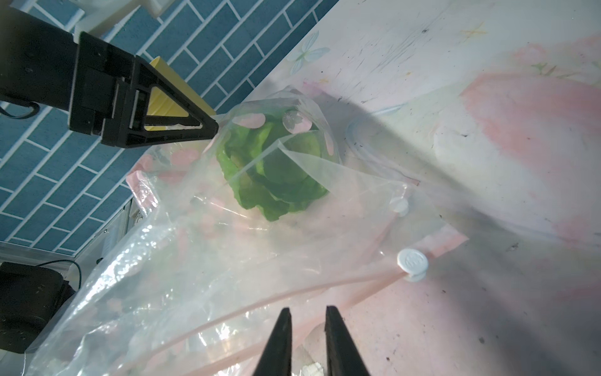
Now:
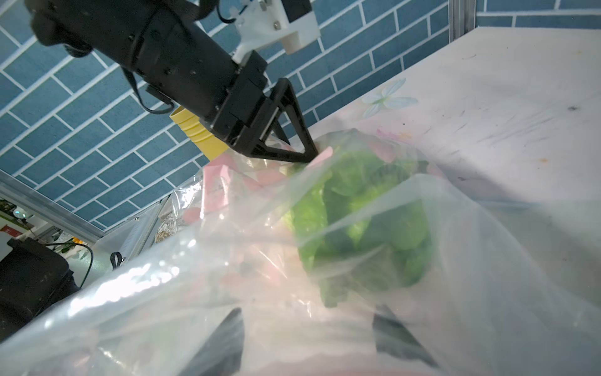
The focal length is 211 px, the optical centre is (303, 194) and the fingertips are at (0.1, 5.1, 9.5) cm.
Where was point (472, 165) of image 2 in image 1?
[369, 90]
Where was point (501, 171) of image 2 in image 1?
[386, 88]
